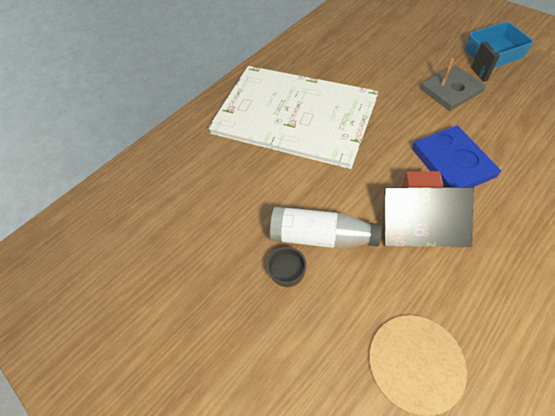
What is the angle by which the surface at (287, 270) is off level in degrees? Around 0 deg
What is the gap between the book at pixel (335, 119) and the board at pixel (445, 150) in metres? Around 0.08m
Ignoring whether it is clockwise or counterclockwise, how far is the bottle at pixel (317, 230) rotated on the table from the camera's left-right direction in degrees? Around 9 deg
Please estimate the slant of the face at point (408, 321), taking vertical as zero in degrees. Around 90 deg
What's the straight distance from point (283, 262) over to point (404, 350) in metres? Around 0.18m
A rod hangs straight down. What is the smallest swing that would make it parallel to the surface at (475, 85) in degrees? Around 89 deg
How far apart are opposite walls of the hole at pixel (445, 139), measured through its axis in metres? Around 0.02m
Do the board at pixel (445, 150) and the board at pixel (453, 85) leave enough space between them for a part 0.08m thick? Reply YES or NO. NO
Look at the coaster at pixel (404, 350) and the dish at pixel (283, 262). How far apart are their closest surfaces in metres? Around 0.11m
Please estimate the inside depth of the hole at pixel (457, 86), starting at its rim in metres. Around 0.01m
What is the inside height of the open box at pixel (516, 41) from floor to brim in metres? Around 0.03m
